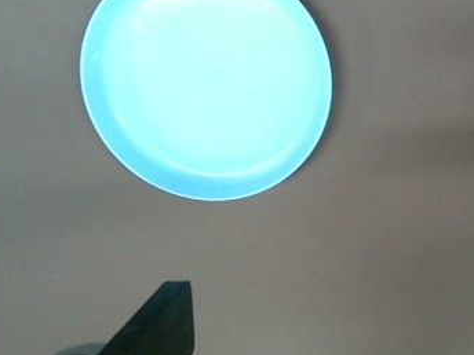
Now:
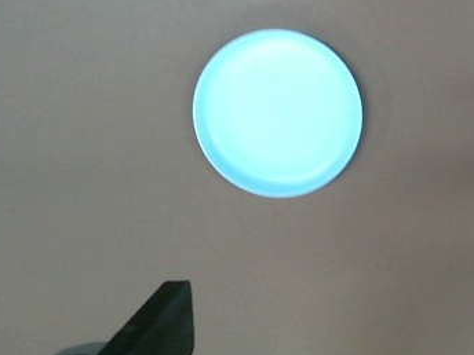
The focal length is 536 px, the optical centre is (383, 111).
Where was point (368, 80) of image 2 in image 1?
[336, 19]
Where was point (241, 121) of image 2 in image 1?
[159, 98]
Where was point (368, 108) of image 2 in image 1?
[340, 60]
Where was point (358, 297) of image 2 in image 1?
[358, 323]
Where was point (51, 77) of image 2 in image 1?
out of view
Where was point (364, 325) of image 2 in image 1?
out of view
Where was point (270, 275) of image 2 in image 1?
[234, 305]
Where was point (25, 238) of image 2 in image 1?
out of view
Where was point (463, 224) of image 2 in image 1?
out of view
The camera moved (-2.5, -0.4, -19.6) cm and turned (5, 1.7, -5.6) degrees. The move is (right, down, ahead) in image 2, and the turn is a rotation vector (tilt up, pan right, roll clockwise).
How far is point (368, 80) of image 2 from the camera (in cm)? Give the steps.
Same point in image 1: (336, 19)
Lens distortion: small
With the camera's turn undone = (336, 19) rotated by (-5, -1.7, 5.6) degrees = (327, 61)
Disparity in x = 327 − 368 = -41 px
Pixels from centre = 327 − 383 = -56 px
Depth = (focal length × move right − pixels from centre × move ahead) / disparity = (536 × (-2.5) − (-56) × (-19.6)) / (-41) = (-1340 − 1097.6) / (-41) = -2437.6 / (-41) = 59.5 cm
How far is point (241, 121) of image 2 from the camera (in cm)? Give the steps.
Same point in image 1: (159, 98)
Lens distortion: small
With the camera's turn undone = (159, 98) rotated by (-5, -1.7, 5.6) degrees = (140, 122)
Disparity in x = 140 − 241 = -101 px
Pixels from centre = 140 − 383 = -243 px
Depth = (focal length × move right − pixels from centre × move ahead) / disparity = (536 × (-2.5) − (-243) × (-19.6)) / (-101) = (-1340 − 4762.8) / (-101) = -6102.8 / (-101) = 60.4 cm
